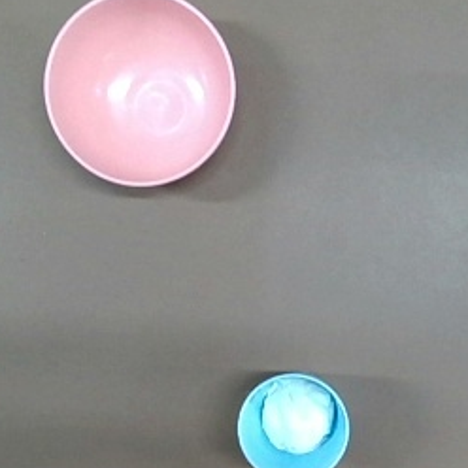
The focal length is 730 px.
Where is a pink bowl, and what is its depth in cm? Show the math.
Position in the image: (138, 72)
Endpoints: (44, 87), (234, 87)
Span in pixels = 234 - 44 = 190 px
Physical span ~ 13.3 cm
Depth = focal length * physical span / span in pixels = 730 * 13.3 / 190 = 51.1 cm
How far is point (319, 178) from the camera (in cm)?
56.0
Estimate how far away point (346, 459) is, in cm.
58.2
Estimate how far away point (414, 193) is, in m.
0.560
